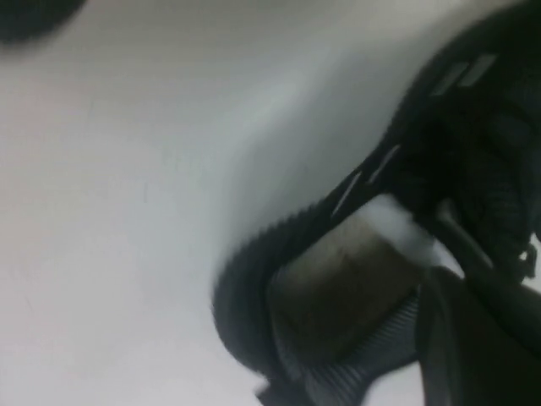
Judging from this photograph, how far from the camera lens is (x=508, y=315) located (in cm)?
9.5

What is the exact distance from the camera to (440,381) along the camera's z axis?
103 millimetres

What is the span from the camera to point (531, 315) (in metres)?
0.092

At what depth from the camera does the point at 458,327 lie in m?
0.090

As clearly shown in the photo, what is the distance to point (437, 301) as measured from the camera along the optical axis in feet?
0.344

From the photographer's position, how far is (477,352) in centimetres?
8.0

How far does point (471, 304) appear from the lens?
0.096m
